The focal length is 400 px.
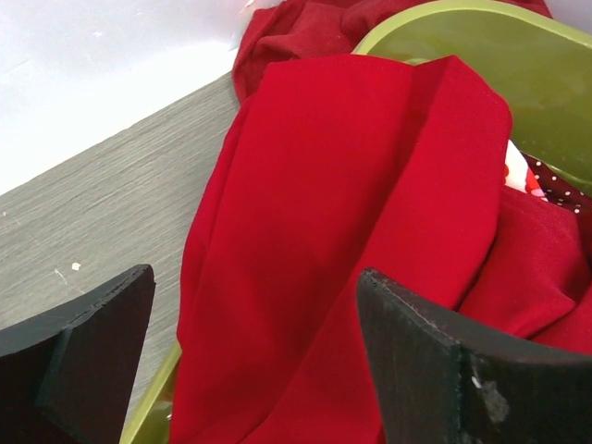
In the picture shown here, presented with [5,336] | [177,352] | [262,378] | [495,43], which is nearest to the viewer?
[5,336]

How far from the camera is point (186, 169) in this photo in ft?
1.276

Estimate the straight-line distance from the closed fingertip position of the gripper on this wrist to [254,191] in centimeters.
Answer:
5.3

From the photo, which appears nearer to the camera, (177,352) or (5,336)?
(5,336)

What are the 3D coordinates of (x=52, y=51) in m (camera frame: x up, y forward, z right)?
(0.139, 0.308, -0.198)

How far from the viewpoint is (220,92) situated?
0.408m

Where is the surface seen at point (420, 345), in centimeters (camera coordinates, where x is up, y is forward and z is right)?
(-2.8, 9.4, 2.8)

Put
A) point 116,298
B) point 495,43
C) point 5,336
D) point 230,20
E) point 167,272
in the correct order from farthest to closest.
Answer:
point 230,20 > point 167,272 > point 495,43 > point 116,298 > point 5,336

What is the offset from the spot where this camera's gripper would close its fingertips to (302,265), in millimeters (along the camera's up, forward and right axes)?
(1, 29, 19)

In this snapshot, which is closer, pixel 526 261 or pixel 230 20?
pixel 526 261

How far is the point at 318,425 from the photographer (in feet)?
0.535

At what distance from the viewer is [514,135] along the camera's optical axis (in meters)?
0.332

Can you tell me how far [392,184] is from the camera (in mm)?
189

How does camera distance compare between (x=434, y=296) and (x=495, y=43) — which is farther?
(x=495, y=43)

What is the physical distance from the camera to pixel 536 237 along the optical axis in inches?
7.52

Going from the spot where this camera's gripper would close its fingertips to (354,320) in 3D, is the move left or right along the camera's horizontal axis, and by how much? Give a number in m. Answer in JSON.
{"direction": "right", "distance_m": 0.040}

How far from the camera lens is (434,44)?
255 millimetres

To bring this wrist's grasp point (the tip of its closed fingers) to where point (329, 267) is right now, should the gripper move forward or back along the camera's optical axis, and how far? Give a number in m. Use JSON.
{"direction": "forward", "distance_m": 0.029}

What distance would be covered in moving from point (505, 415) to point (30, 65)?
15.02 inches

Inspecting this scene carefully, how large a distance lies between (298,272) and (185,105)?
0.291 meters

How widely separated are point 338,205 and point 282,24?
281mm

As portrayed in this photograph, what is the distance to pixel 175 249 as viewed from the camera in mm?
371

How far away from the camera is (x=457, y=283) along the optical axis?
0.602 feet

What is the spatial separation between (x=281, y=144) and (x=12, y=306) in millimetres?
326

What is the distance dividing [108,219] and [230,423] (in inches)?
10.77

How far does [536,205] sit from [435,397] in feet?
0.574

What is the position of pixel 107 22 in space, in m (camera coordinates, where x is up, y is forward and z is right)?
(0.164, 0.315, -0.154)
